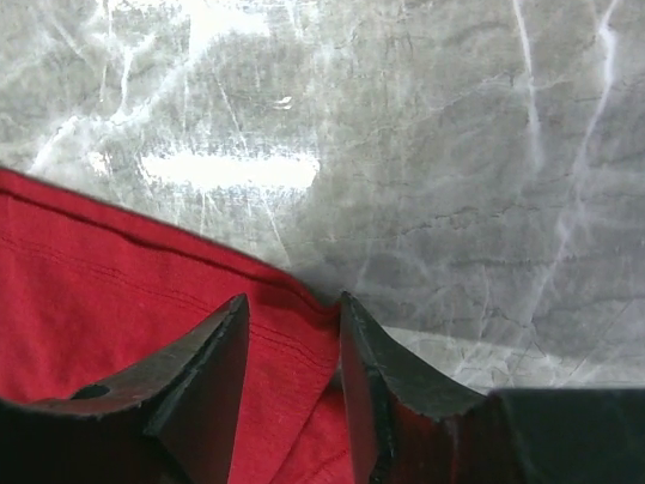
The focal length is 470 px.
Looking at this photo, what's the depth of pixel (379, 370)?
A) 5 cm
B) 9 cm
B) 9 cm
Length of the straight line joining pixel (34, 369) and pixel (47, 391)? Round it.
1 cm.
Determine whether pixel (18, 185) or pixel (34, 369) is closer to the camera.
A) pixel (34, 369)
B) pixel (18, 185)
B) pixel (18, 185)
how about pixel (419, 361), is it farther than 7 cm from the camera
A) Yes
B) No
A) Yes
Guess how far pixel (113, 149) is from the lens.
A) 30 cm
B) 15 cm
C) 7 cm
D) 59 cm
B) 15 cm
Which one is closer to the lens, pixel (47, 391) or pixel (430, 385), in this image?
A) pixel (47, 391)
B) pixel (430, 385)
B) pixel (430, 385)
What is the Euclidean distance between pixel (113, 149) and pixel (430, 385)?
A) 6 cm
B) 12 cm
B) 12 cm
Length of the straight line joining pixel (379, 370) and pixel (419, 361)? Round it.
1 cm.
